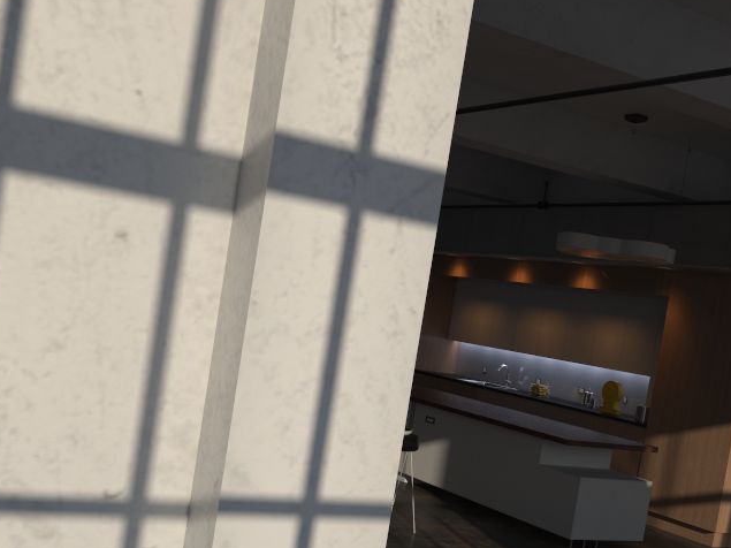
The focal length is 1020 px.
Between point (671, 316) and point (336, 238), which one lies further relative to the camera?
point (671, 316)

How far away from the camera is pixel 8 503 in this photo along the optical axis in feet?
6.04

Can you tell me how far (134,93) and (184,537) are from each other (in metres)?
0.88

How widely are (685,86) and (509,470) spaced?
4.24 metres

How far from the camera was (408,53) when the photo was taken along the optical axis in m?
2.09

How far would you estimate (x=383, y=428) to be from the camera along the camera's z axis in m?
2.11

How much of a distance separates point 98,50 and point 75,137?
0.55 ft

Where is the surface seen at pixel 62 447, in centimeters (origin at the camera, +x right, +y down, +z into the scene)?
(-57, 33, 189)

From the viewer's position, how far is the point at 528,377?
13.8 m

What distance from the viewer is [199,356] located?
6.65 feet

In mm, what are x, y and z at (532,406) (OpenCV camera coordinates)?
(2045, 1634, 12510)

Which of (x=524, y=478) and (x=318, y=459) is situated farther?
(x=524, y=478)

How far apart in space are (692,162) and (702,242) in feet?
3.73

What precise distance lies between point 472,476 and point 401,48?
8330 millimetres

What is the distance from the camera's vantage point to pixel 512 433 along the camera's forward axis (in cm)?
959

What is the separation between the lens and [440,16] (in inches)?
83.6

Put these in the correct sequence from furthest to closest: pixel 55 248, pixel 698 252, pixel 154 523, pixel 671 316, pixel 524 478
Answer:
pixel 671 316 → pixel 698 252 → pixel 524 478 → pixel 154 523 → pixel 55 248

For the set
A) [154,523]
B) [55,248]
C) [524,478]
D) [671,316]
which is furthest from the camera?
[671,316]

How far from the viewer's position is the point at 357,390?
2.07 m

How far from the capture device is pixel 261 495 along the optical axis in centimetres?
197

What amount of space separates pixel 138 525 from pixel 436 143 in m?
0.98

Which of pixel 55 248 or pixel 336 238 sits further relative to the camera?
pixel 336 238

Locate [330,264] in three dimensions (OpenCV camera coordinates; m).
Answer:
(-0.07, -0.02, 2.02)
